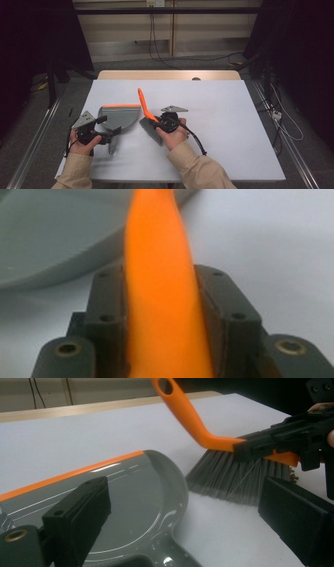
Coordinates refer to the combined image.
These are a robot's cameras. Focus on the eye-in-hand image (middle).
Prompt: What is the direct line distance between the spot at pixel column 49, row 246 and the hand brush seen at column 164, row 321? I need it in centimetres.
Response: 16.4 cm

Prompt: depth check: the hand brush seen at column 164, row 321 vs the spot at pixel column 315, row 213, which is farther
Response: the spot at pixel column 315, row 213

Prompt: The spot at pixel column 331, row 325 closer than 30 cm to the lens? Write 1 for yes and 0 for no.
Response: 1

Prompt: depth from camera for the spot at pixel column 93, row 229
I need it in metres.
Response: 0.222 m

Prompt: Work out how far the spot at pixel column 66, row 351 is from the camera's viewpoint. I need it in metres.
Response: 0.070 m

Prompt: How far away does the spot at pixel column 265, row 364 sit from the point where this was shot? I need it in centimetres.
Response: 7.1 cm

